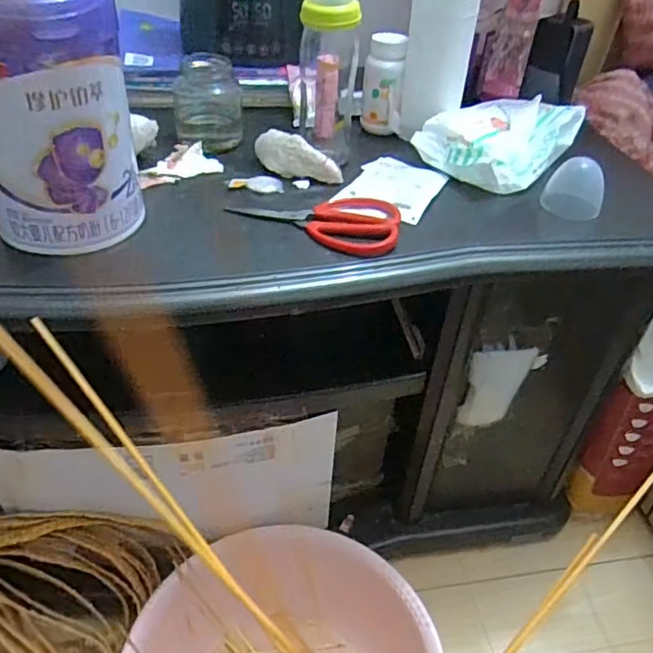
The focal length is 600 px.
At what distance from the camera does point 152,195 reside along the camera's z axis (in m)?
0.593

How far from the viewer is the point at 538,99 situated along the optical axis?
0.711 metres

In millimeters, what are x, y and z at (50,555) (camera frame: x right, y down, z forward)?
(-325, 270, 702)

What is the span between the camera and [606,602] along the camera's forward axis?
33.79 inches

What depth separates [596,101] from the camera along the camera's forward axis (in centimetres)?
84.9

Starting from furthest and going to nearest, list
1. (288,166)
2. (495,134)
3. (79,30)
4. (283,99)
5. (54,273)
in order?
(283,99) > (495,134) > (288,166) > (54,273) > (79,30)

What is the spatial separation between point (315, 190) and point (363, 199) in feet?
0.182

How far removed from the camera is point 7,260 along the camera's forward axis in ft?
1.735

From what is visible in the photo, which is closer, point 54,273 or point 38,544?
point 54,273

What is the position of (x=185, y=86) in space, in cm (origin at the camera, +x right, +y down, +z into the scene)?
(-15.2, -25.9, 64.8)

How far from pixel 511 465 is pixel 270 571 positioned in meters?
0.379

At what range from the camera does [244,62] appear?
739mm

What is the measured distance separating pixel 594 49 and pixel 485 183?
507mm

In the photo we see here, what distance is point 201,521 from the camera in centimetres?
77.6

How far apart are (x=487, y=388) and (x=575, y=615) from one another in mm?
398

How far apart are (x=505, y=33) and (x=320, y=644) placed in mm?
865

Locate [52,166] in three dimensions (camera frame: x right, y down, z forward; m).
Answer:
(-0.208, -0.121, 0.454)

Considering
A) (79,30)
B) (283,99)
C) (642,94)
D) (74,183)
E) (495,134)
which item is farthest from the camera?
(642,94)

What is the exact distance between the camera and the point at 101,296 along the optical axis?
553 mm

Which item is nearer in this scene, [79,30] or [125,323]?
[79,30]

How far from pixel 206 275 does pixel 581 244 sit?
0.366m

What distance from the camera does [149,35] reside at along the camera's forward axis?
82.8 cm

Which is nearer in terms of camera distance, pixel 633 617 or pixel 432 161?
pixel 432 161
